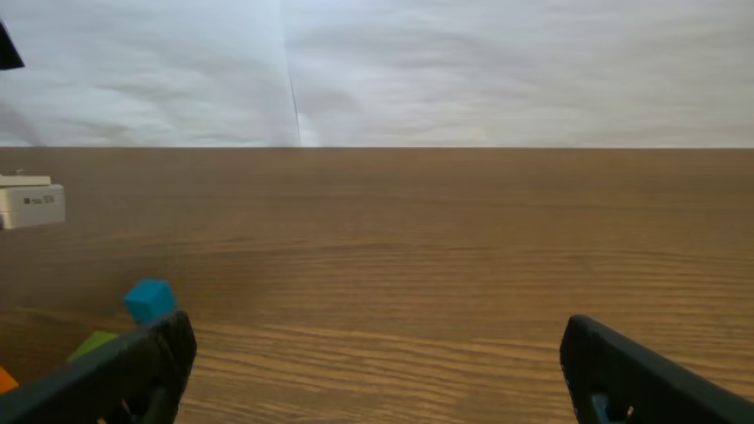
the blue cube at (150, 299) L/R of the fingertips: left
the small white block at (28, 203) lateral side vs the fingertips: left
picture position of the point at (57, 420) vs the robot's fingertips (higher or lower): lower
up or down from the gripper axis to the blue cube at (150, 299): down
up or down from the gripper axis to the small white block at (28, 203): down
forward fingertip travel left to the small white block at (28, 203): 12.4 cm
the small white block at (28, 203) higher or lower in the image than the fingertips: higher
